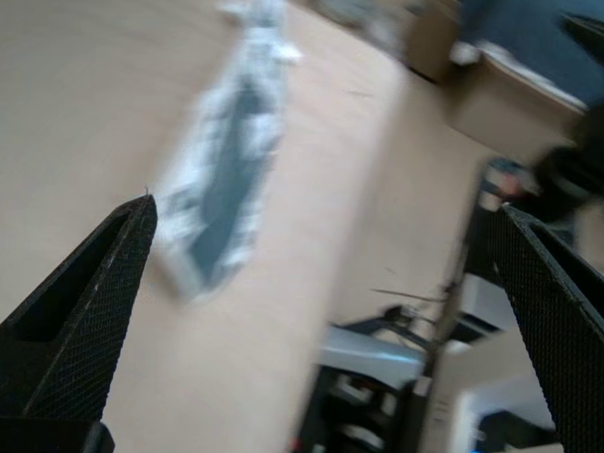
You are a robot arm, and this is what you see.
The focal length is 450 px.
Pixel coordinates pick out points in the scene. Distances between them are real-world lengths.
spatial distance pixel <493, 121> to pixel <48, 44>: 146.8cm
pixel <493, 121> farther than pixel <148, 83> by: 120.0cm
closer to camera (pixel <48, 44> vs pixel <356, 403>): pixel <48, 44>
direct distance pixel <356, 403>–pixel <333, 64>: 62.4cm
